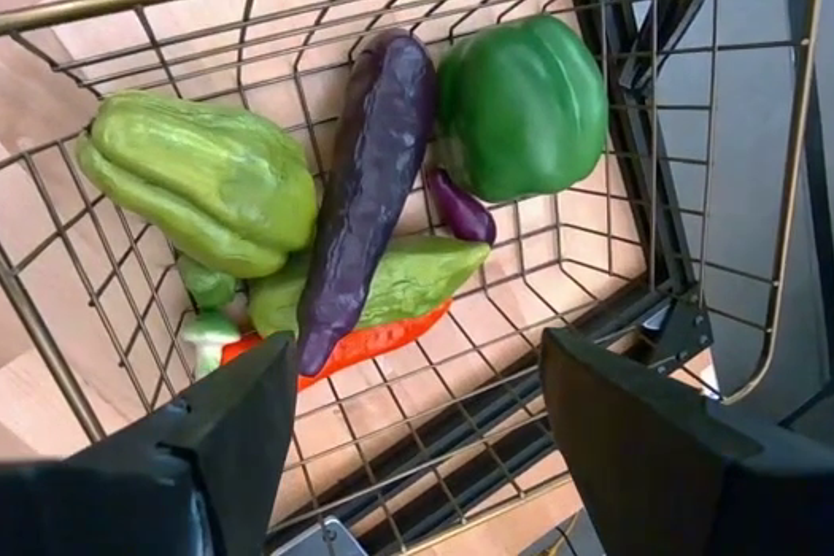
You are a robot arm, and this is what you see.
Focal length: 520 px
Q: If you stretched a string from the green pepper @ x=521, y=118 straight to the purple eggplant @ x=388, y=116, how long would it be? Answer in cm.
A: Approx. 6cm
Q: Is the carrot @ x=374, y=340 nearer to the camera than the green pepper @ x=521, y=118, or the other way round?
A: The green pepper
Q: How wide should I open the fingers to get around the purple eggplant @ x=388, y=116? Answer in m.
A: Approx. 0.03m
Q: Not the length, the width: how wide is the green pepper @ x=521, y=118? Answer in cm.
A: Approx. 8cm
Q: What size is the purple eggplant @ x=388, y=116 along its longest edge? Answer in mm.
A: Approx. 144mm
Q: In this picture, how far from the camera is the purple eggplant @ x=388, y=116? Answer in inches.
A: Approx. 9in
